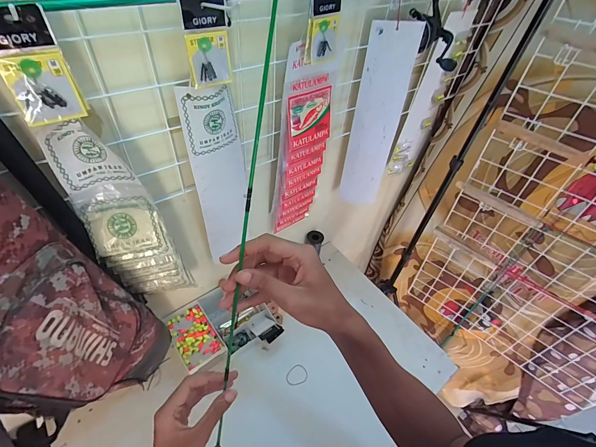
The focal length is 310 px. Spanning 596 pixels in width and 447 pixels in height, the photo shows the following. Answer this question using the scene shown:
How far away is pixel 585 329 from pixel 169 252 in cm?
103.4

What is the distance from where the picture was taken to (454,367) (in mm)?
760

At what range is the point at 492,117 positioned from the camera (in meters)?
0.682

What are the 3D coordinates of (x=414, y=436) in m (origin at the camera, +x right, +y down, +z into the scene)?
(0.131, 0.241, 0.345)

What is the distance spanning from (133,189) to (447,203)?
924mm

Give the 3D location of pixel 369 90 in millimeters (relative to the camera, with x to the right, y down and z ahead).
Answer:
(142, -263, 606)

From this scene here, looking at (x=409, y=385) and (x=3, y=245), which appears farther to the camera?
(x=409, y=385)

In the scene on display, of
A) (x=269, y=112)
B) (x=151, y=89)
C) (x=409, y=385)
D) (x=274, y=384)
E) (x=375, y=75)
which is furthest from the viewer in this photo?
(x=274, y=384)

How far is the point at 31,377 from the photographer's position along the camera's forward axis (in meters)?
0.332

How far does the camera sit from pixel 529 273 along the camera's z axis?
2.776 ft

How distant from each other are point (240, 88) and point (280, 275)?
11.88 inches

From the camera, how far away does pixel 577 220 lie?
704 mm

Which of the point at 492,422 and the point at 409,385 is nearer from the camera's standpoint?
the point at 409,385

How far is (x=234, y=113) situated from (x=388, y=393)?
17.14 inches

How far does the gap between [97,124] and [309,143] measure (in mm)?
342

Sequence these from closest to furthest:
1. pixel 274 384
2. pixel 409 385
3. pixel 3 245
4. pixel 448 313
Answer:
pixel 3 245 → pixel 409 385 → pixel 274 384 → pixel 448 313

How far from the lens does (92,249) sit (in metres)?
0.433

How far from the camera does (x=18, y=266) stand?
31.5cm

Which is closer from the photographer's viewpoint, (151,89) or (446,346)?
(151,89)

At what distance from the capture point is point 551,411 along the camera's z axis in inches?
39.57

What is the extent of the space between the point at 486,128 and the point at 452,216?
0.331m

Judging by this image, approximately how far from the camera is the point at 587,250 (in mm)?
693

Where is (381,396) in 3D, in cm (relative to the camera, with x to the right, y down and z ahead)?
(9.8, 20.2, 35.6)
